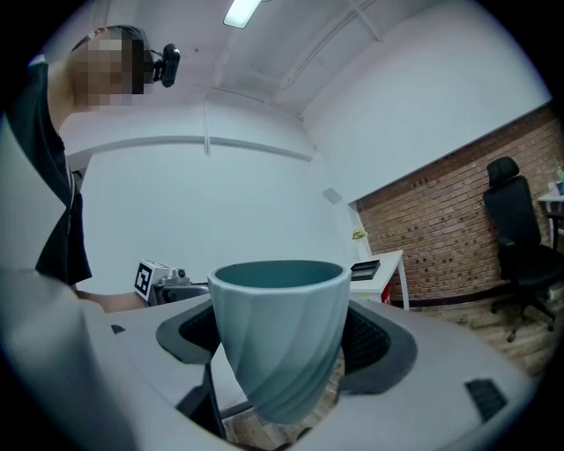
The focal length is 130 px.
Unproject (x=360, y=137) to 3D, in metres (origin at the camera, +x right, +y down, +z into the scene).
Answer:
(0.887, -1.003, 1.213)

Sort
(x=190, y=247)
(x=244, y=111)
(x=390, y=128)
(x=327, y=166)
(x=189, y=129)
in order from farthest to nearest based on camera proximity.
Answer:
(x=327, y=166)
(x=244, y=111)
(x=390, y=128)
(x=189, y=129)
(x=190, y=247)

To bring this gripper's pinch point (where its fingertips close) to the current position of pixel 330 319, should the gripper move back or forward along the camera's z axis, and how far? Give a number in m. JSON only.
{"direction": "back", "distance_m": 0.043}

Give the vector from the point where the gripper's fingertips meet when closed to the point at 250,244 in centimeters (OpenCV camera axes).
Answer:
(-22.1, 7.8, 83.0)

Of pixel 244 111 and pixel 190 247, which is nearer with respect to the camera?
pixel 190 247

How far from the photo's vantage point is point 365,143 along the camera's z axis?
1190 millimetres

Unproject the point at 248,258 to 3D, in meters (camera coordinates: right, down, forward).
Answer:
(-0.234, 0.225, 0.899)

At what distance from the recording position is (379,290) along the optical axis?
1.895ft

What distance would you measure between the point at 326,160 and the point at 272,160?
2.617 ft

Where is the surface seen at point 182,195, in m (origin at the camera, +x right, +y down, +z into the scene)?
(-0.689, -0.210, 0.784)

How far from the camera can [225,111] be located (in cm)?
110.0

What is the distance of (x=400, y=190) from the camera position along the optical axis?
109.3 centimetres

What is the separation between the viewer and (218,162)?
992mm

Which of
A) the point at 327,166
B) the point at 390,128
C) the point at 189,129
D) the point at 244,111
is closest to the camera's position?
the point at 189,129

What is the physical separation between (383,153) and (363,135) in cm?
33.0

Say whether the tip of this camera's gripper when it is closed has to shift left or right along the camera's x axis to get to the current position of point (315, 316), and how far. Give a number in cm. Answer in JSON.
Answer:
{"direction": "right", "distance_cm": 2.4}

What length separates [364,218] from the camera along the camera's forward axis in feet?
4.88

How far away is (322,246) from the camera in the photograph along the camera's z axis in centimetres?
128.7

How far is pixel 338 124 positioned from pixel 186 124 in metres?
1.70

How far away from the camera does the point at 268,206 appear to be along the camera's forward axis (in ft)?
3.63

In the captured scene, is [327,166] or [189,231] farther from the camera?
[327,166]

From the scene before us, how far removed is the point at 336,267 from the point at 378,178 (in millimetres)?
1531

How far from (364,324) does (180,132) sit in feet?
4.63

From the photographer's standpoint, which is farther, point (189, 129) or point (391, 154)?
point (391, 154)

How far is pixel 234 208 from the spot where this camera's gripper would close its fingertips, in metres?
0.94

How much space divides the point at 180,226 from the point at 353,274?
4.169ft

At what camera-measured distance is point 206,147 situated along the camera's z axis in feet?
3.04
